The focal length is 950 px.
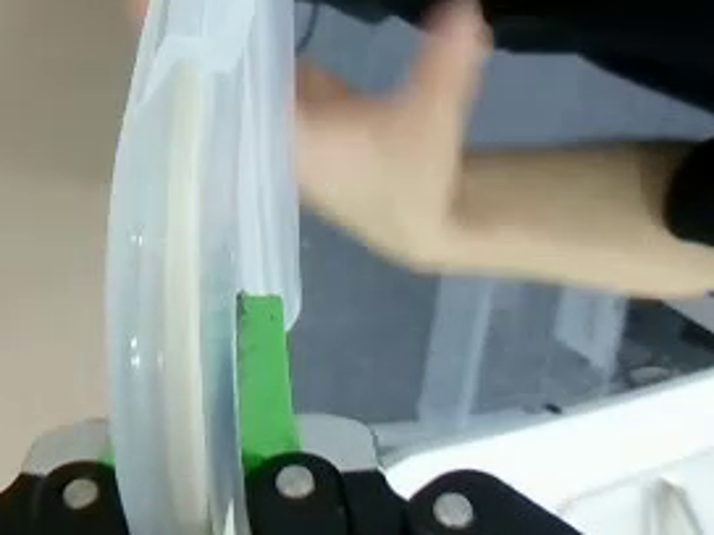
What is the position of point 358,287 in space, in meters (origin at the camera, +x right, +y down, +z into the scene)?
(0.003, 0.035, 1.685)

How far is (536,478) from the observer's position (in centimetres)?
74.6

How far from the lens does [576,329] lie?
6.279 ft

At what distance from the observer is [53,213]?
465 mm

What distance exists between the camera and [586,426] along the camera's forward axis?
0.748 meters

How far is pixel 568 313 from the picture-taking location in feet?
6.232

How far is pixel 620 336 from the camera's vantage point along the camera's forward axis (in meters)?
1.918

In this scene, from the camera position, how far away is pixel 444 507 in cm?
10.5

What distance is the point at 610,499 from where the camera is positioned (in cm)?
80.5

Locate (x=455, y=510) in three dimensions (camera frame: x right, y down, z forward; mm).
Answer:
(11, 27, 105)

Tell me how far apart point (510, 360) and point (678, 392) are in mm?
1073

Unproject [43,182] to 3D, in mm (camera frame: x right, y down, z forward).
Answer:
(-156, -41, 457)

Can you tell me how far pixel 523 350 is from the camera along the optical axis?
1.875 m
